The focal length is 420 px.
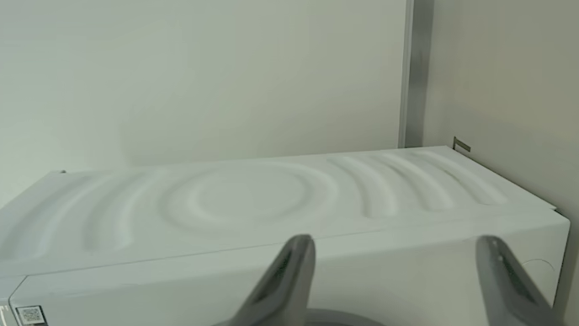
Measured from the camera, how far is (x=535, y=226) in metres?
0.462

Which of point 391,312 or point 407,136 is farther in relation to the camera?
point 407,136

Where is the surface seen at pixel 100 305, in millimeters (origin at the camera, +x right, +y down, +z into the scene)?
(-186, 144, 444)

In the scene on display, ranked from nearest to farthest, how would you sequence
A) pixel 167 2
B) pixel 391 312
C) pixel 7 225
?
1. pixel 391 312
2. pixel 7 225
3. pixel 167 2

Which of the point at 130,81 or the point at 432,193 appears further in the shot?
the point at 130,81

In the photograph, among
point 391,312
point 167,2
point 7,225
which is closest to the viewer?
point 391,312

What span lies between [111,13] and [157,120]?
0.648ft

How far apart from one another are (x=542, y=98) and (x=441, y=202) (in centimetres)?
25.5

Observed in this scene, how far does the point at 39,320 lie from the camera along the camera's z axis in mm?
445

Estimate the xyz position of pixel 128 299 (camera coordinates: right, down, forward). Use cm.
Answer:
(-16.0, 13.9, 44.4)

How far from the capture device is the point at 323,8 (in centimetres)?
88.8

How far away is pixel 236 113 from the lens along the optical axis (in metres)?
0.910

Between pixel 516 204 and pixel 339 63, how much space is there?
1.744 ft

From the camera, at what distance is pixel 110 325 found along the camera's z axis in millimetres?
452

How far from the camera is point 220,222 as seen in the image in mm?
532

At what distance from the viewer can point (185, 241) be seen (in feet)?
1.652

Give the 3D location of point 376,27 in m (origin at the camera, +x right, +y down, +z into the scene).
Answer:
(0.189, -0.291, 0.904)

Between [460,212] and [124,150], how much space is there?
672mm

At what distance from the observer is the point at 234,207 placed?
22.11 inches

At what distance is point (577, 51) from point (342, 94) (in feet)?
1.634

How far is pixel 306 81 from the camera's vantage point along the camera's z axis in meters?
0.921

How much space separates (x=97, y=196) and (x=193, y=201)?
0.489 ft

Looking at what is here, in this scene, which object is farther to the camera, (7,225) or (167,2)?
(167,2)
